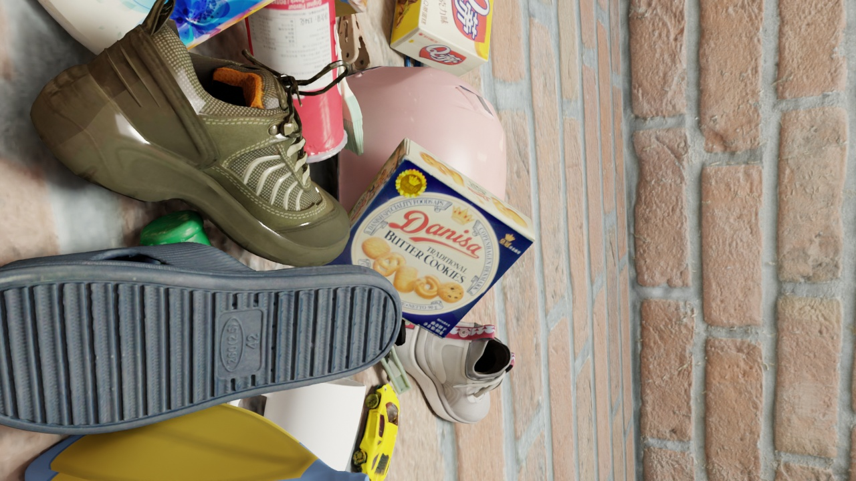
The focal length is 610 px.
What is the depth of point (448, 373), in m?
0.741
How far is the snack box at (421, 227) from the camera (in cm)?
56.8
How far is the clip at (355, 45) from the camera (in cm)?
64.2
